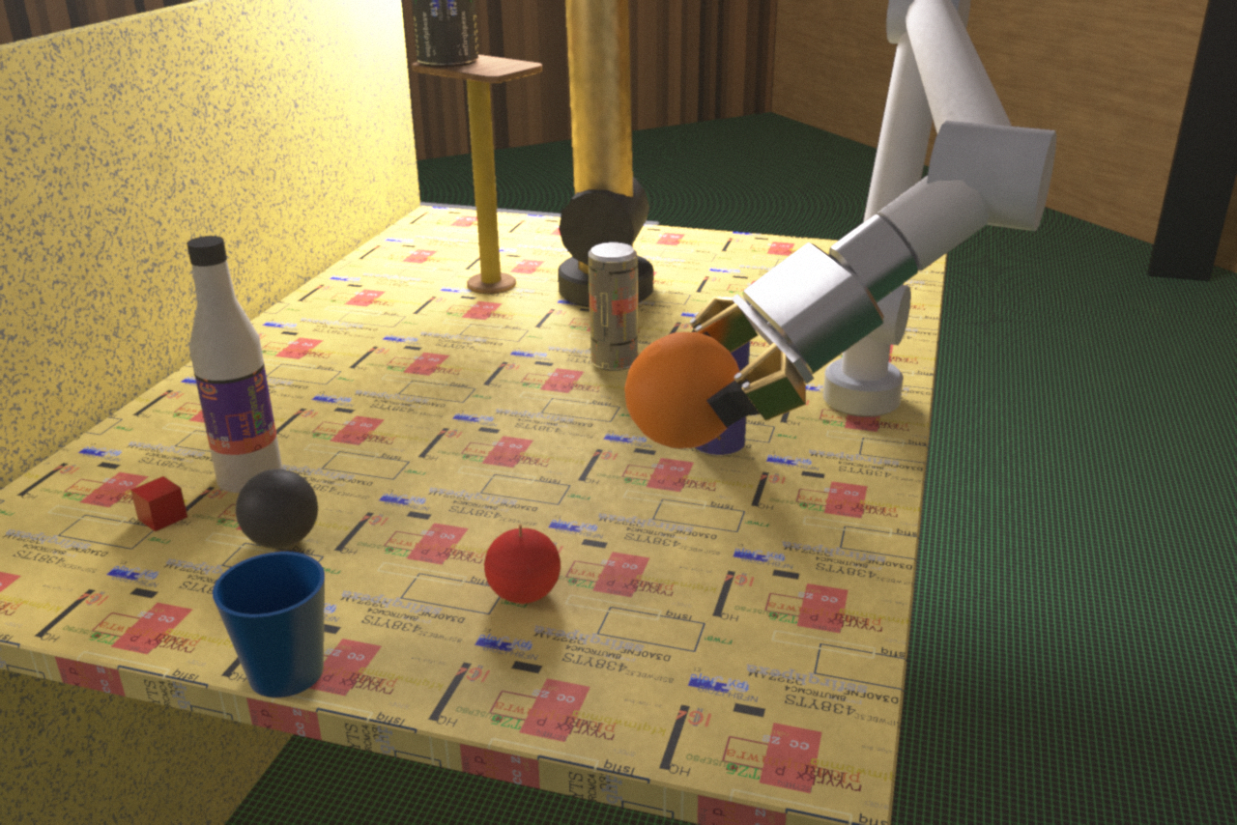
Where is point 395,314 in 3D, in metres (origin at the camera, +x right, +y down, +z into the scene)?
(-0.279, -0.123, 1.394)

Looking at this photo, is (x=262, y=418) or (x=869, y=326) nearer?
(x=869, y=326)

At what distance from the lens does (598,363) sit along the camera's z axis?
124.1 cm

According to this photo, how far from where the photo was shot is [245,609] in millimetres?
795

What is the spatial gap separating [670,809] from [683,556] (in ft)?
0.824

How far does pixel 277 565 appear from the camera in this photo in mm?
800

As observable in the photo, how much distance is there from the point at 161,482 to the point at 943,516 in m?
1.529

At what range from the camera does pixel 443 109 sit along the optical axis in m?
4.375

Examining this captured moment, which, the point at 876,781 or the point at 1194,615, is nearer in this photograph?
the point at 876,781

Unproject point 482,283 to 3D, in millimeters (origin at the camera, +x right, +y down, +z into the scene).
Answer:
(-178, -169, 1464)

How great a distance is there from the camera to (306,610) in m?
0.752

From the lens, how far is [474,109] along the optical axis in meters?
1.359

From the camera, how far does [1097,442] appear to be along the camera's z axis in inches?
92.80

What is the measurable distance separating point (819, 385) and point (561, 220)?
0.390m

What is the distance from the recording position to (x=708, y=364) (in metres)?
0.687

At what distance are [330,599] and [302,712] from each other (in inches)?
4.78

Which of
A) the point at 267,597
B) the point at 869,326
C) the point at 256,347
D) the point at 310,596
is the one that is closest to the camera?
the point at 869,326
